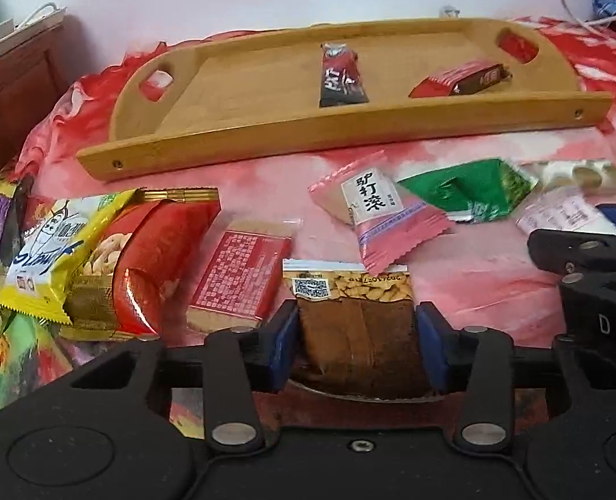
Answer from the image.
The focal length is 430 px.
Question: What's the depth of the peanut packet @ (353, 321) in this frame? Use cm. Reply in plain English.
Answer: In camera coordinates, the peanut packet @ (353, 321) has a depth of 14.4 cm.

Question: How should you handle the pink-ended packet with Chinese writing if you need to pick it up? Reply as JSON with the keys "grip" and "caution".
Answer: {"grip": "close gently around the middle of the packet", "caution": "avoid squeezing hard, as the contents could be crushed or the wrapper could tear"}

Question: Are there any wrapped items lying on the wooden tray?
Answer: Yes, there are.

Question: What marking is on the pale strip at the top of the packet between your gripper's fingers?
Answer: It has a square black-and-white QR code printed on it.

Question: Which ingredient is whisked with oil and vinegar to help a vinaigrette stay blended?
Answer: Mustard

